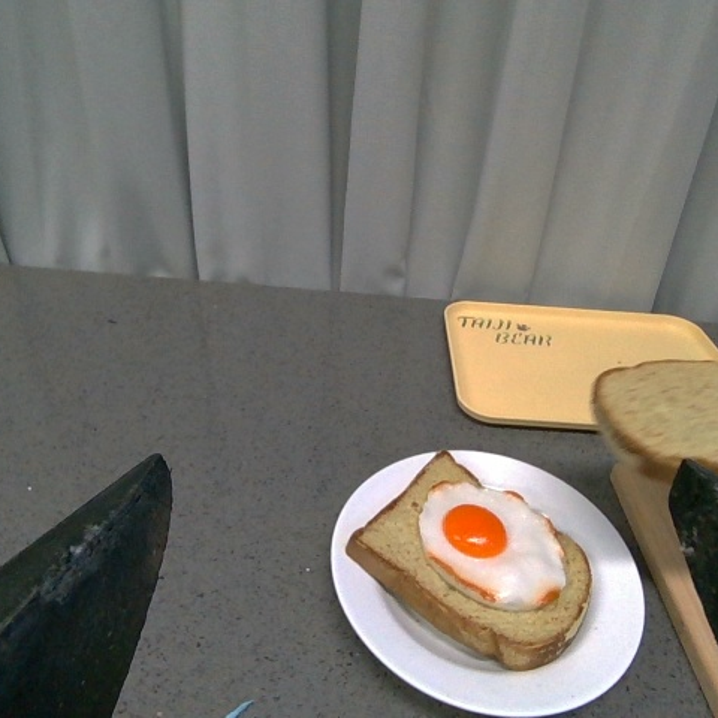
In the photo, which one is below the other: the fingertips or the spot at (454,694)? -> the spot at (454,694)
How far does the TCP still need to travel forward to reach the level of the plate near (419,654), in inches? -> 5.1
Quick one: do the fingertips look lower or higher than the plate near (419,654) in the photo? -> higher
